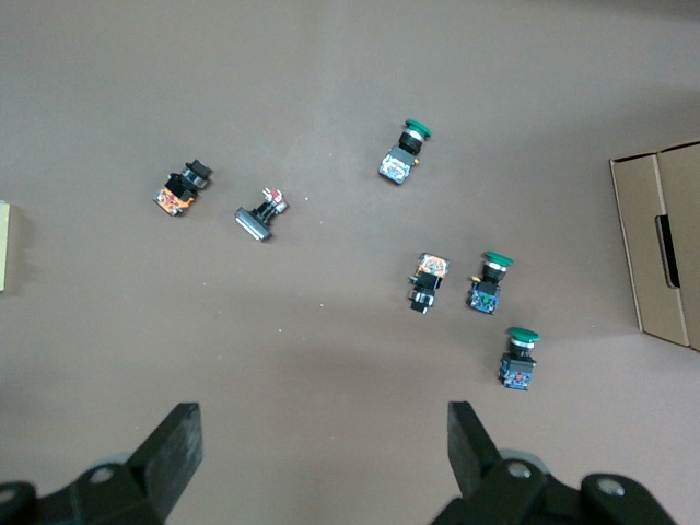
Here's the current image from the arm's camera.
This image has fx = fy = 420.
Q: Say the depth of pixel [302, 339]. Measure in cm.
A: Roughly 58.6 cm.
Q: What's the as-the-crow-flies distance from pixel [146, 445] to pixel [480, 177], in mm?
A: Roughly 527 mm.
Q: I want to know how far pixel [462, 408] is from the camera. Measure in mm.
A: Roughly 140 mm.
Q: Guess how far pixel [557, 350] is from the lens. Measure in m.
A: Roughly 0.583 m.
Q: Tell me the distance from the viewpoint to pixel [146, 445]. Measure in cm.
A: Roughly 12.1 cm.
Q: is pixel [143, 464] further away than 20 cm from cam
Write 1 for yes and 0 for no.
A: 0
